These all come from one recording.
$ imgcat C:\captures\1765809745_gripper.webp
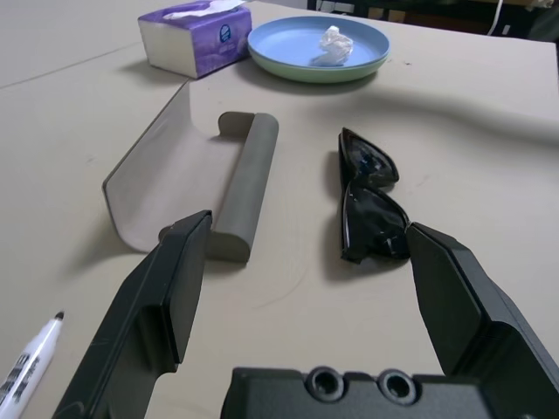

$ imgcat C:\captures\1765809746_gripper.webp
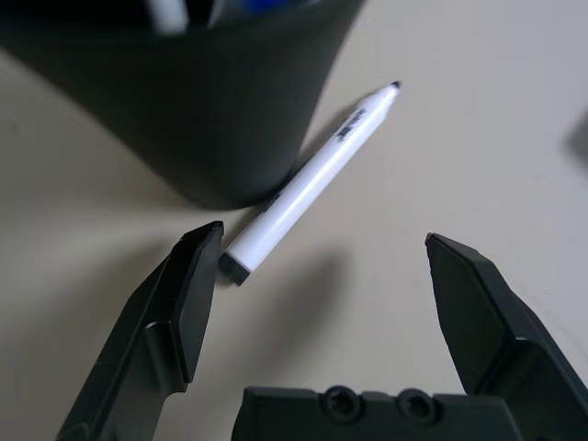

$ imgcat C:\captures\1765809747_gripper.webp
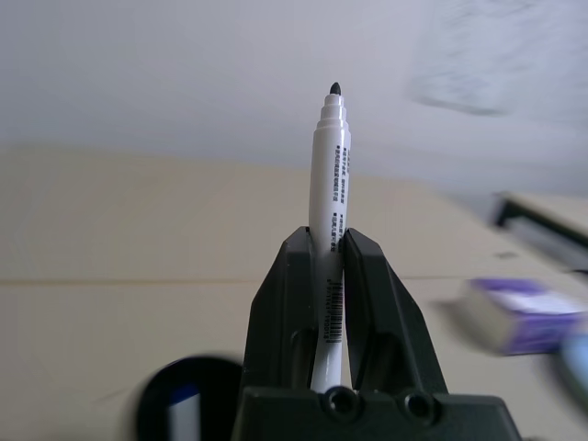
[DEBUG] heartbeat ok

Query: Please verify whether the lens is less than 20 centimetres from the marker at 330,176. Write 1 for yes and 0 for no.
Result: 1
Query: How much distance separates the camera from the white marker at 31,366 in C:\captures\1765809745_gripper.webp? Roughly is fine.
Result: about 16 centimetres
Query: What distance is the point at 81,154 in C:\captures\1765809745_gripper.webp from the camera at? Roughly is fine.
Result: about 31 centimetres
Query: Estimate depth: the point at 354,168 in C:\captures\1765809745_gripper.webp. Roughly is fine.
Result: about 28 centimetres
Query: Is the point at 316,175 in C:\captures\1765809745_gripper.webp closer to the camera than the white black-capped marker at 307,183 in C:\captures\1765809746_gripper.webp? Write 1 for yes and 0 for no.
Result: 0
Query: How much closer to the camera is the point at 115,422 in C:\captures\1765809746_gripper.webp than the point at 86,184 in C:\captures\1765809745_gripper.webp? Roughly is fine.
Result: 22 centimetres
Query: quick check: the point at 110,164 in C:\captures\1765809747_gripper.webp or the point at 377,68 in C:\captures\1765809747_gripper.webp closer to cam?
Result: the point at 110,164 in C:\captures\1765809747_gripper.webp
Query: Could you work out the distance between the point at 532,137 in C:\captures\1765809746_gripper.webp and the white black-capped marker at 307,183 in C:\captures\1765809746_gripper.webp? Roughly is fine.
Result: about 11 centimetres
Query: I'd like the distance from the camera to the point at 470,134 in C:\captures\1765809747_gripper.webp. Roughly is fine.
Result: about 113 centimetres
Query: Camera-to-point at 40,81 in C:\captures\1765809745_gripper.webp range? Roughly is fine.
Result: about 42 centimetres
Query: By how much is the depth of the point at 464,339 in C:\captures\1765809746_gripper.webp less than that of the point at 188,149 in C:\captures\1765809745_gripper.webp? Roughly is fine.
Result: 22 centimetres
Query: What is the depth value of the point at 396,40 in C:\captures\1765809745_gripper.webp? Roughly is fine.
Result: about 56 centimetres
